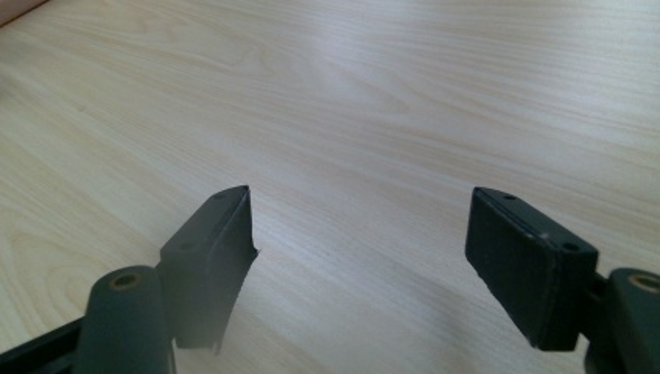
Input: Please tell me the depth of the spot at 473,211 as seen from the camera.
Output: approximately 9.5 centimetres
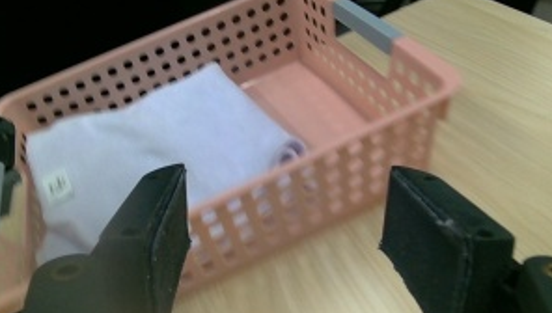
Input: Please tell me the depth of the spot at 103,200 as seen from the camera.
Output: approximately 29.2 centimetres
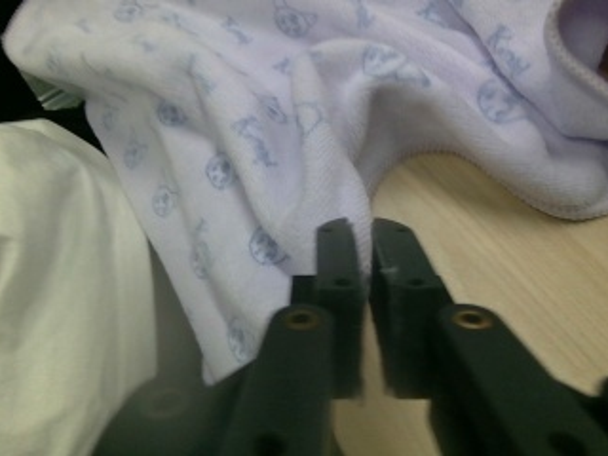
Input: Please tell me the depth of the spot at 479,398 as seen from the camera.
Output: approximately 5.4 centimetres
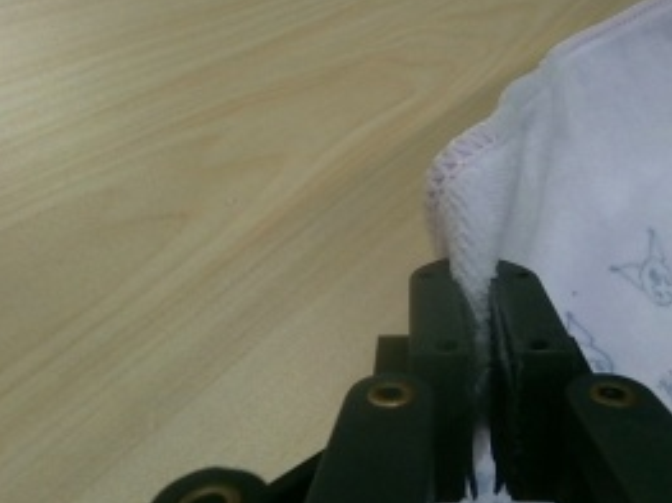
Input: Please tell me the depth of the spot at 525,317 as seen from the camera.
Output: approximately 8.4 centimetres
